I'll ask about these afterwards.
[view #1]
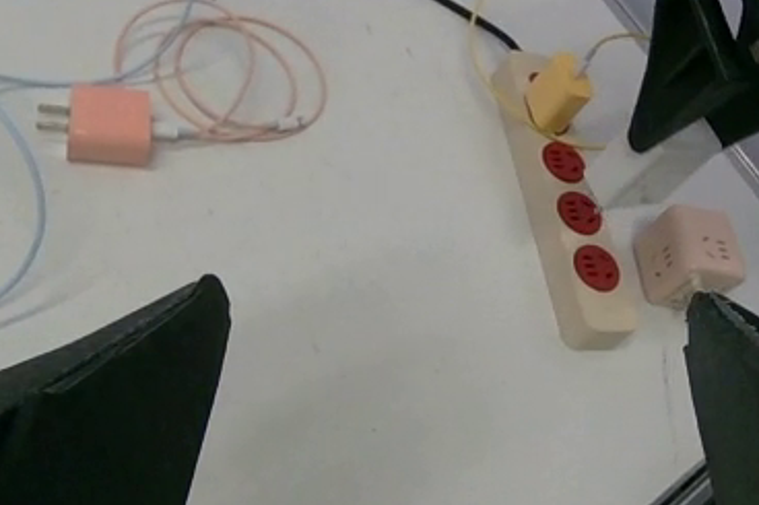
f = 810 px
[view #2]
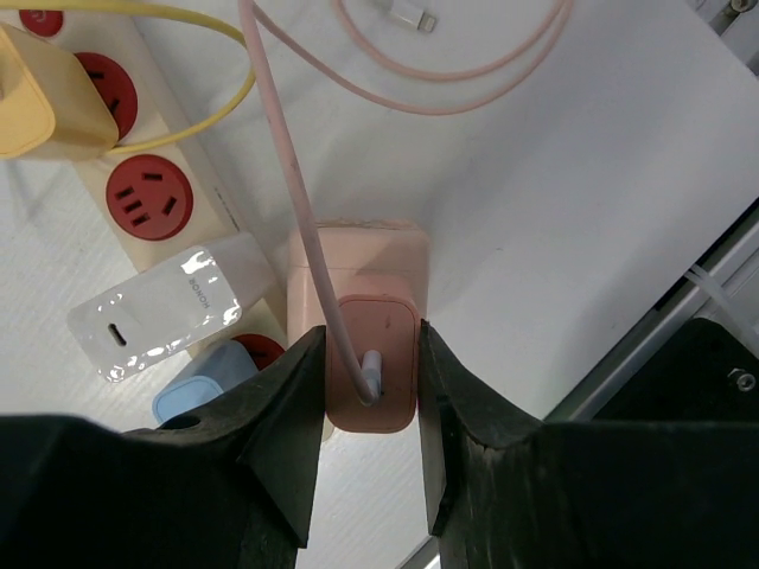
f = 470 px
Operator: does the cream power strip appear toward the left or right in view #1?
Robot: Right.
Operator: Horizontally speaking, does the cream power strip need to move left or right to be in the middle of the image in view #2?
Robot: Right.
